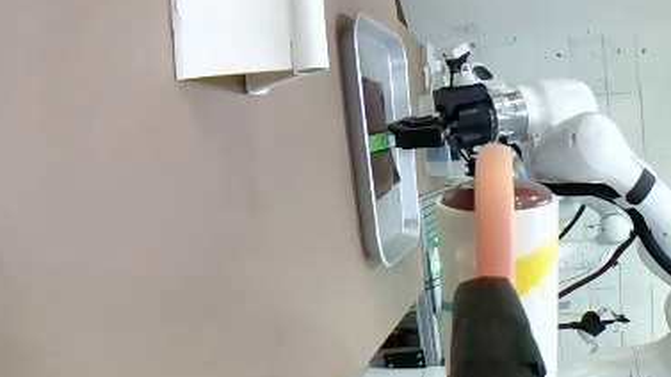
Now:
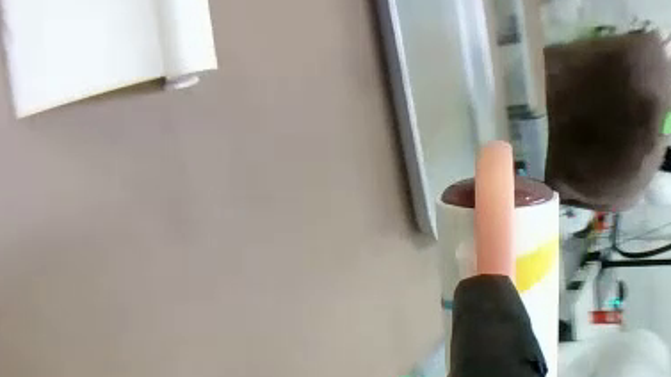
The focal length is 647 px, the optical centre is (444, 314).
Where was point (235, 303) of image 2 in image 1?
[277, 266]
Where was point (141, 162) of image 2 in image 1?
[233, 140]
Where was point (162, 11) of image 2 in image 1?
[299, 24]
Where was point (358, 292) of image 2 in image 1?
[338, 286]
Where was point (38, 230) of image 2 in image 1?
[182, 166]
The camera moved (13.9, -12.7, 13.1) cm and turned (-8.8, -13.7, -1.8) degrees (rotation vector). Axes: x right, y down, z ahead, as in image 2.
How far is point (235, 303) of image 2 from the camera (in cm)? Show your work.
Match in image 1: (277, 266)
Lens distortion: too large to triangulate
Depth by eye ≈ 44.7 cm
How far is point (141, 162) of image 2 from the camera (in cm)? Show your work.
Match in image 1: (233, 140)
Lens distortion: too large to triangulate
Depth by eye ≈ 36.0 cm
